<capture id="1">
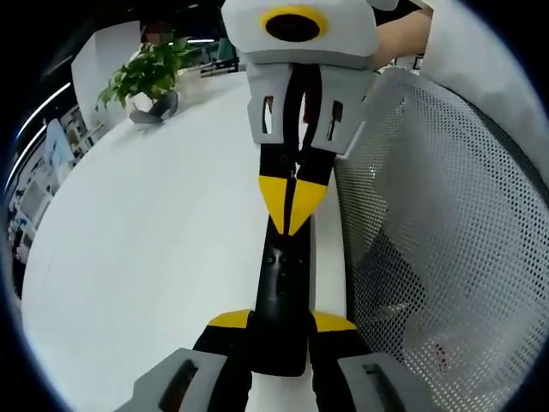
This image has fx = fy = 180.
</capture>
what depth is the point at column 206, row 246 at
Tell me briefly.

Looks like 16 cm.

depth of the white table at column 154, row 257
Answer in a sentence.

It's 15 cm away.

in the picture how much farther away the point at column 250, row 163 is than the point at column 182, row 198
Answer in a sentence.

That's about 3 cm.

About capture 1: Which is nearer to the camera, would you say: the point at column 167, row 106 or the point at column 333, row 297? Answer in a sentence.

The point at column 333, row 297 is the nearer one.

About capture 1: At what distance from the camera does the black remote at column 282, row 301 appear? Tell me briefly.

13 cm from the camera.

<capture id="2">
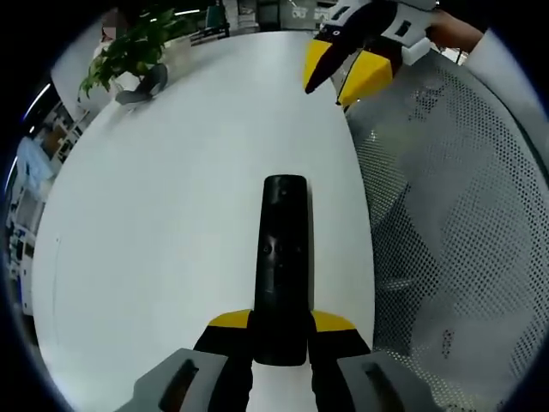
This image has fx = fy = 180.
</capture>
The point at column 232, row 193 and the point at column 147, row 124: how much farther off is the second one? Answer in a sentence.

The point at column 147, row 124 is 8 cm farther back.

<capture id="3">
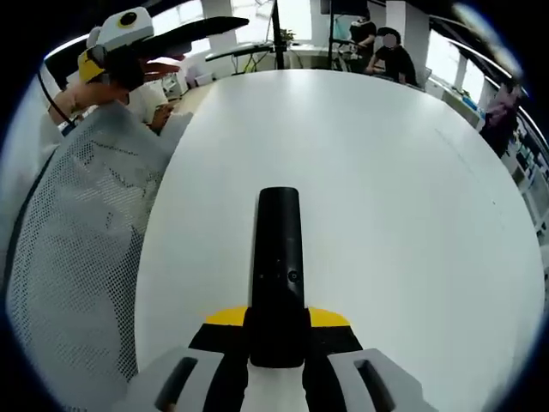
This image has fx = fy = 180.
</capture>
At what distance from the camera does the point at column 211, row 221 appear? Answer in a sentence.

It's 18 cm away.

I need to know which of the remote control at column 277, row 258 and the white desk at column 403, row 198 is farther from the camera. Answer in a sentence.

The white desk is the more distant one.

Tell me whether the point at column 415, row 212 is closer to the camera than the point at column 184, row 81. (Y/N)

Y

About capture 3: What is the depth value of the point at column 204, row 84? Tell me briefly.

About 264 cm.

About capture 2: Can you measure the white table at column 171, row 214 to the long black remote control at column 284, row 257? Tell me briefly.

Approximately 13 cm.

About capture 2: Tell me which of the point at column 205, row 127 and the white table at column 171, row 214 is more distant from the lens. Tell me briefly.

The point at column 205, row 127, I'd say.

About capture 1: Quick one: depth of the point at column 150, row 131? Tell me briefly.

Roughly 37 cm from the viewpoint.

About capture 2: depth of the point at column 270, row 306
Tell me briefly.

11 cm.

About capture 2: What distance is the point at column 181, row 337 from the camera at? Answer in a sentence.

That's 12 cm.

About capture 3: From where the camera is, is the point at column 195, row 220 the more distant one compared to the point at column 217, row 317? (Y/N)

Y

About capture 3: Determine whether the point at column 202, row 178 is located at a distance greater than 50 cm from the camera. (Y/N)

N

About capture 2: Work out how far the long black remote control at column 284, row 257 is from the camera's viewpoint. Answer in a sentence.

I'd estimate 13 cm.

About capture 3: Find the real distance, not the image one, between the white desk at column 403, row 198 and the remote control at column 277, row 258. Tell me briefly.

Roughly 17 cm in a straight line.

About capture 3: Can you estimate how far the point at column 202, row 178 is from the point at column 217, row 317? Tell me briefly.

Roughly 17 cm in a straight line.

